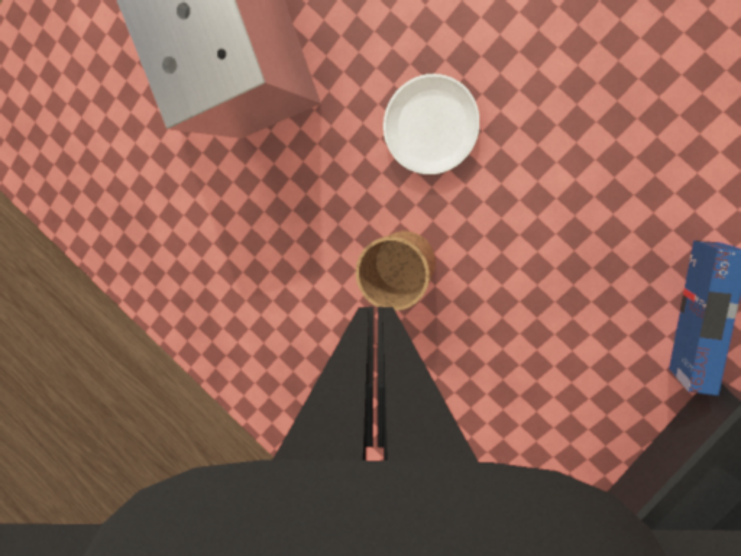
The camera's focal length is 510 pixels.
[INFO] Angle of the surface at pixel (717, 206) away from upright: 90 deg
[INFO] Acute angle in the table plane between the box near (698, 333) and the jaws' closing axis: 87 deg
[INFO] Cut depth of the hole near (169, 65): 0.005 meters
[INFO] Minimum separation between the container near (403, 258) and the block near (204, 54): 0.085 meters
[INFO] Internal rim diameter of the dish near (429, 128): 0.050 meters
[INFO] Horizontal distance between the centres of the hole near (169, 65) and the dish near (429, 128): 0.115 meters
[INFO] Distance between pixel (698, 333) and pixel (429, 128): 0.170 meters
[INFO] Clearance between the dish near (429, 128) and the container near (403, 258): 0.034 meters
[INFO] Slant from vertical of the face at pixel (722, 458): 90 deg
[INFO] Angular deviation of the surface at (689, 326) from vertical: 0 deg
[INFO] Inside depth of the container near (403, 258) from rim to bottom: 0.035 meters
